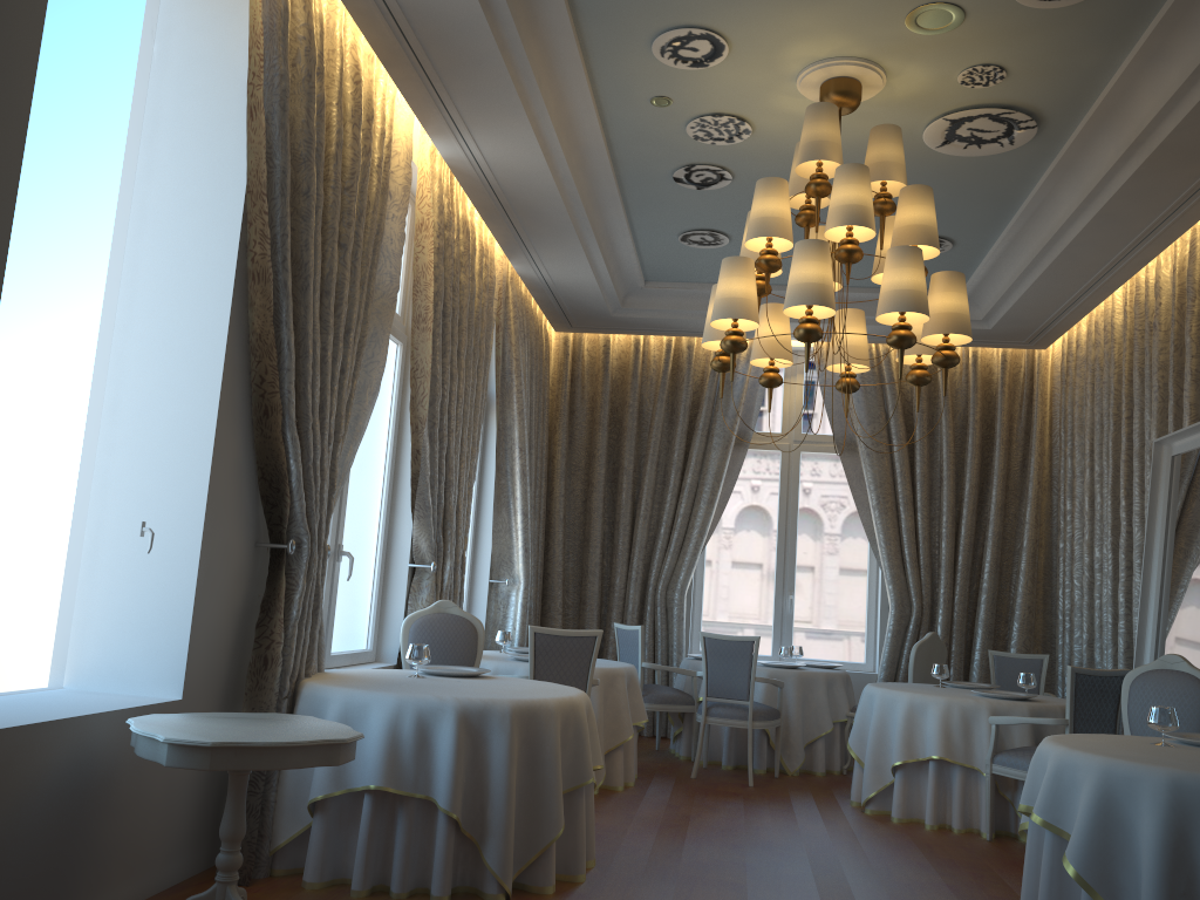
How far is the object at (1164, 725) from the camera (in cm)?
458.5
